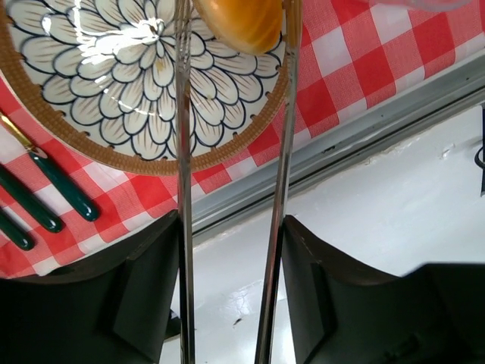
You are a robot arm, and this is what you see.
- How far must the jaws travel forward to reach the level of the bread roll @ x=242, y=23?
1: 11.6 cm
2: 6.8 cm
3: 4.0 cm
- 1: 11.6 cm
- Should you shift left or right to be lined up with the patterned plate @ x=114, y=68?
1: right
2: left
- 2: left
- how far is the bread roll @ x=242, y=23 off the gripper centerline, left or right?
- right by 0.5 cm
- How far does the camera sit from the patterned plate @ x=114, y=68?
1: 22.7 cm
2: 12.9 cm
- 1: 22.7 cm
